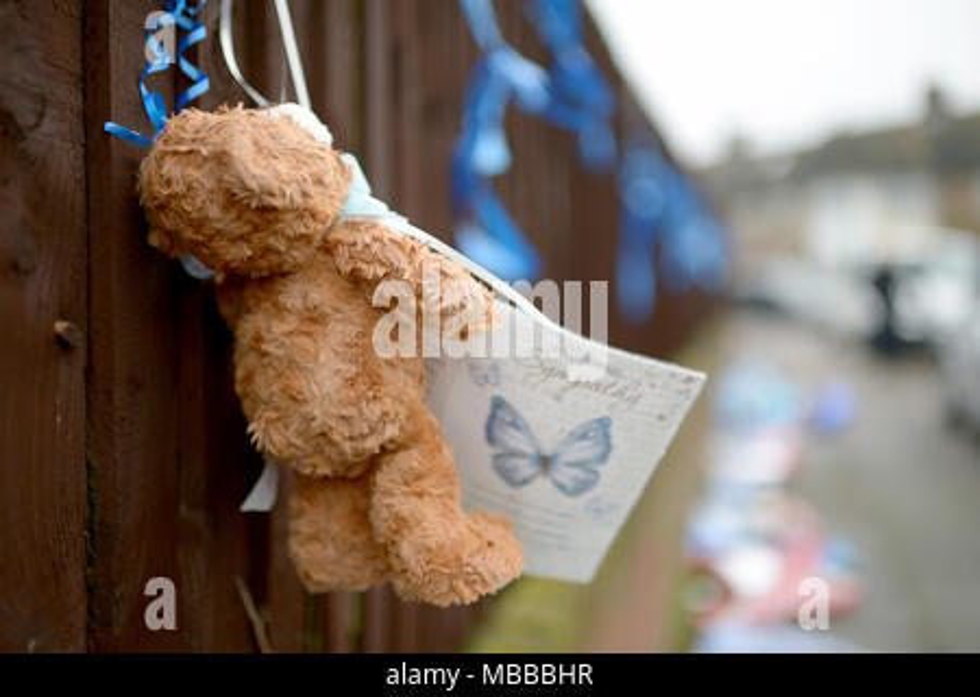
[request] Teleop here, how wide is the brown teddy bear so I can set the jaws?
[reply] 11.0 cm.
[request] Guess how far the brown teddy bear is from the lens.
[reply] 43.7 cm.
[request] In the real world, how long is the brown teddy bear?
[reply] 23.0 cm.
